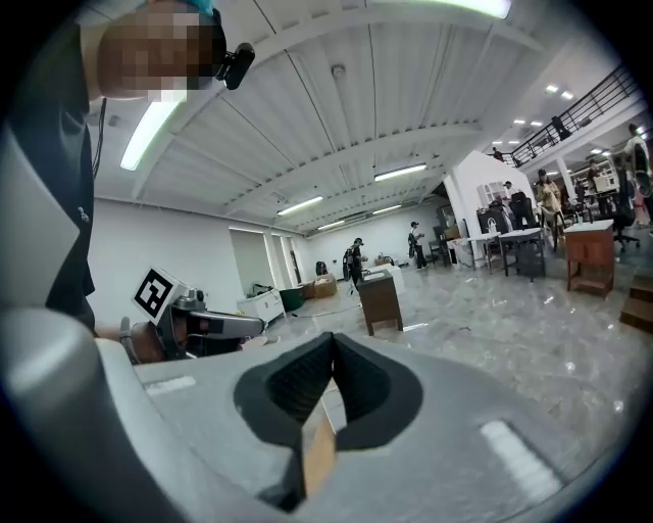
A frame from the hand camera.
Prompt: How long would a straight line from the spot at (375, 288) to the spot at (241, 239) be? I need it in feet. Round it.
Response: 12

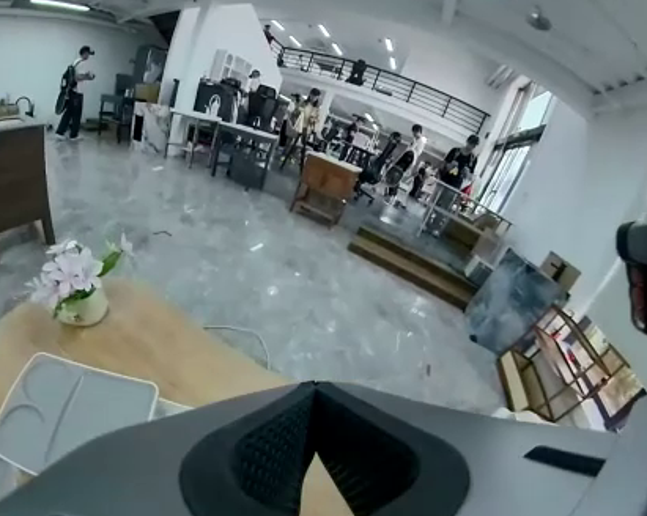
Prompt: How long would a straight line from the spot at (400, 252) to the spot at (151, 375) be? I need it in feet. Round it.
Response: 9

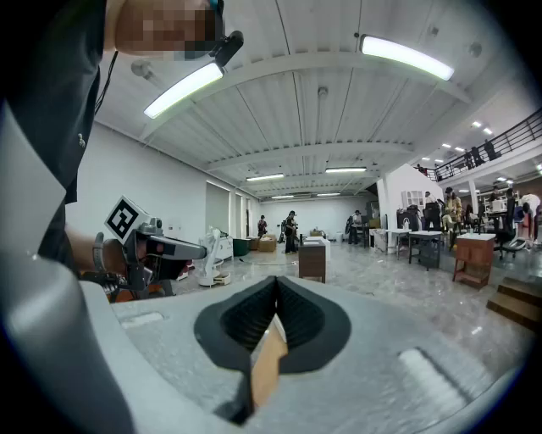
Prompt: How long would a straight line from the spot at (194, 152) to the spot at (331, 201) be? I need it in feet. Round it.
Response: 17

